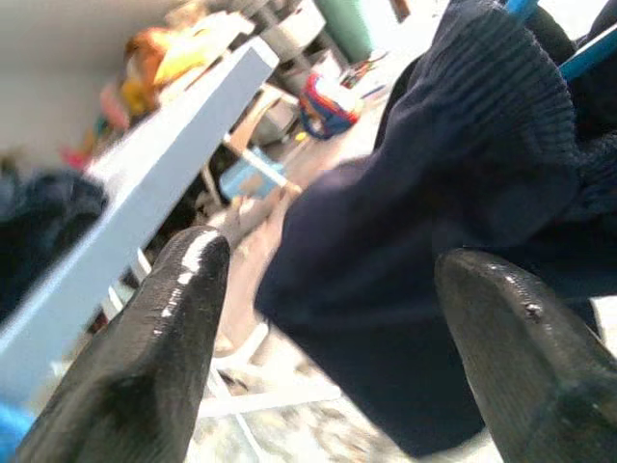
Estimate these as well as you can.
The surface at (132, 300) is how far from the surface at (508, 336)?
7 cm

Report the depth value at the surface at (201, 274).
8 cm

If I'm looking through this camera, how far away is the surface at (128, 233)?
42 cm

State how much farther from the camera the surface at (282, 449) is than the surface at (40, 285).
59 cm

